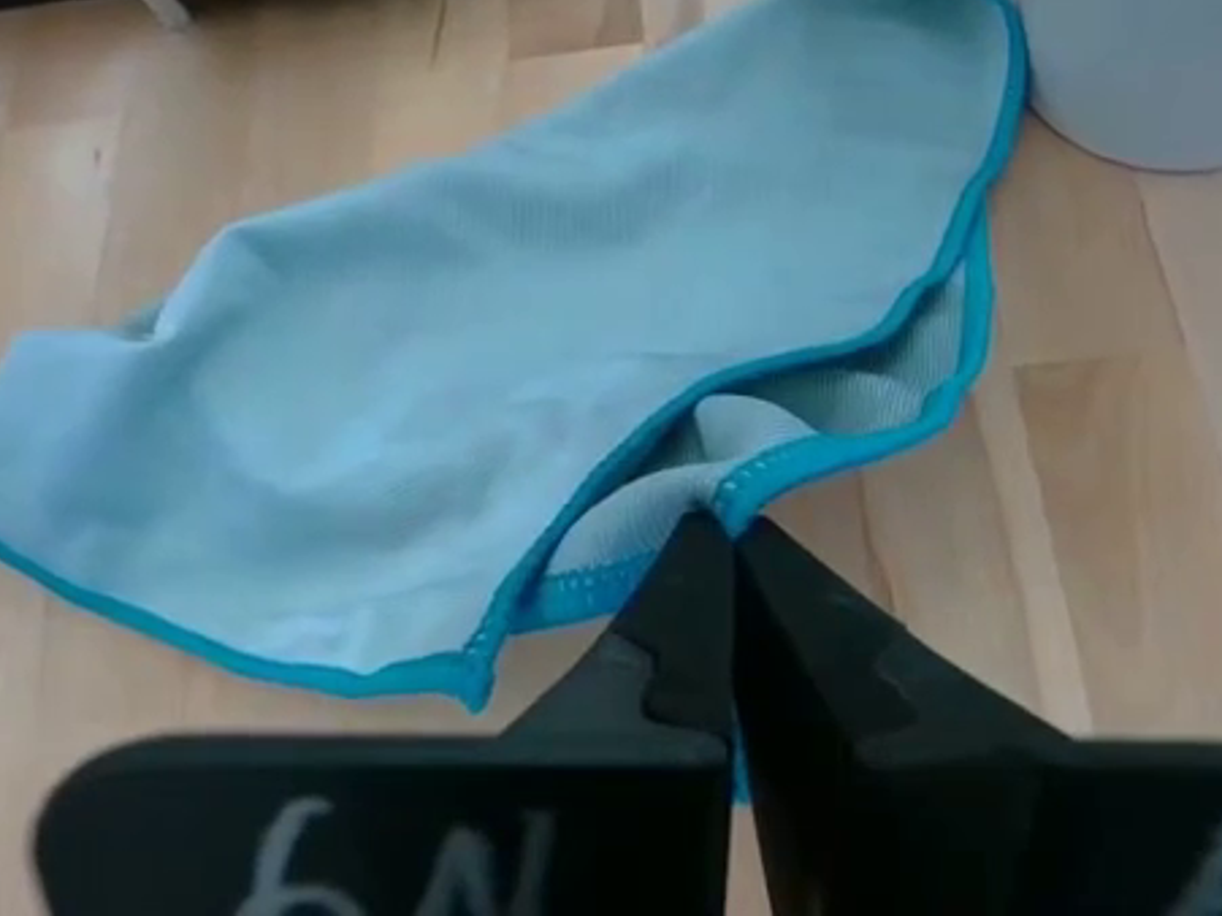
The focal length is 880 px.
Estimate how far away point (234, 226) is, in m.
0.249
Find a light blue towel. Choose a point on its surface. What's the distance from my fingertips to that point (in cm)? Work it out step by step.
Where the fingertips would meet: at (726, 581), depth ≈ 10.9 cm
Light blue towel: at (629, 318), depth ≈ 24.8 cm
Forward = object depth - fingertip depth = 24.8 - 10.9 = 13.9 cm
Right of the fingertips ≈ -1.4 cm
Down from the fingertips ≈ -5.0 cm
Distance = √(forward² + right² + down²) = √(13.9² + (-1.4)² + (-5.0)²) = 14.8 cm
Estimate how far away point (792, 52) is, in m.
0.269
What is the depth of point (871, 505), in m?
0.234
